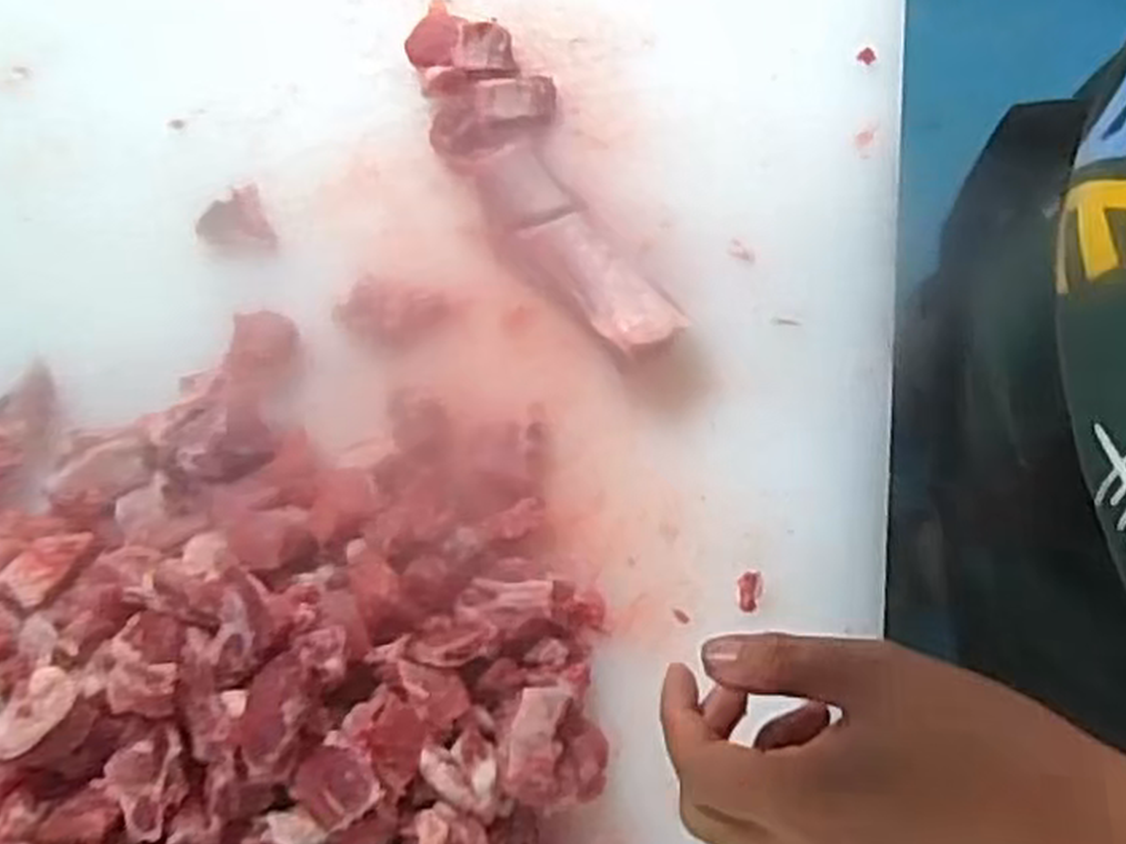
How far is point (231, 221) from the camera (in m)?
0.541
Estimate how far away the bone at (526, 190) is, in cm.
54.8
